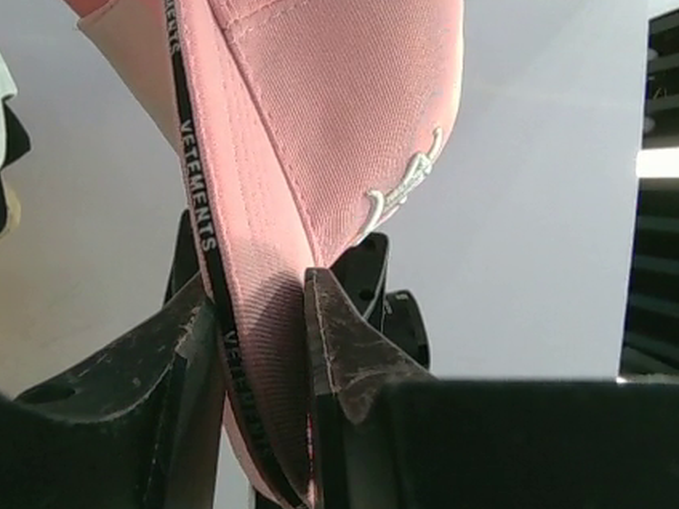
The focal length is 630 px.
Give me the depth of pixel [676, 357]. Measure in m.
2.328
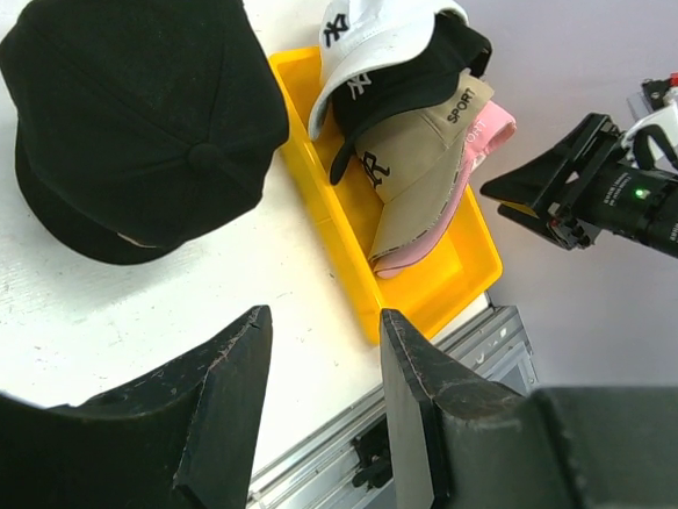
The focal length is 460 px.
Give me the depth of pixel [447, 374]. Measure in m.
0.088
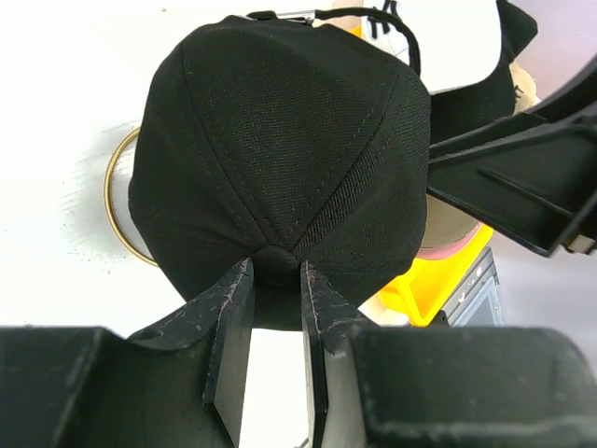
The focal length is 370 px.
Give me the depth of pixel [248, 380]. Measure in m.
0.394
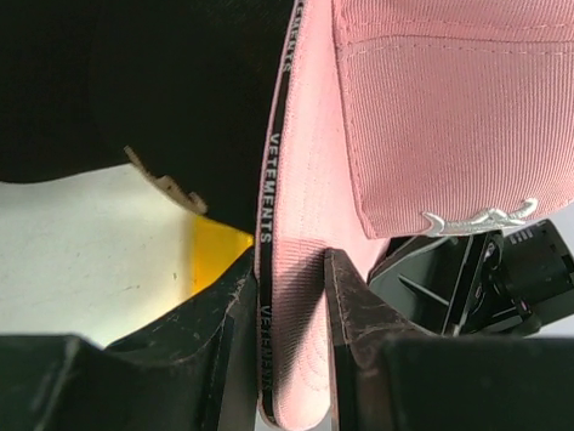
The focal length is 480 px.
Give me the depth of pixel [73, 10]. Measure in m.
0.166
